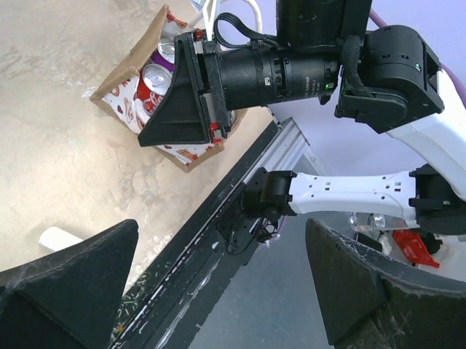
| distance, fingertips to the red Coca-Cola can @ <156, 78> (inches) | 11.8 |
